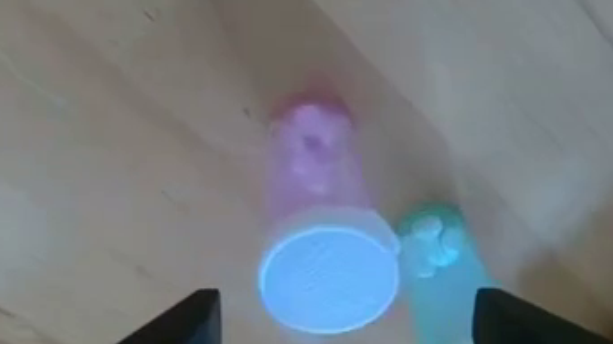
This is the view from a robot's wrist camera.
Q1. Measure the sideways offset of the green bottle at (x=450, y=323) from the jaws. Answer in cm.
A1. 2.5 to the right

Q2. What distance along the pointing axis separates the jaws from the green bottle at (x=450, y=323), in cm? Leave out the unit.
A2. 2.6

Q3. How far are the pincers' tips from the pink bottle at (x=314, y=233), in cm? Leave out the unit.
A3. 1.7

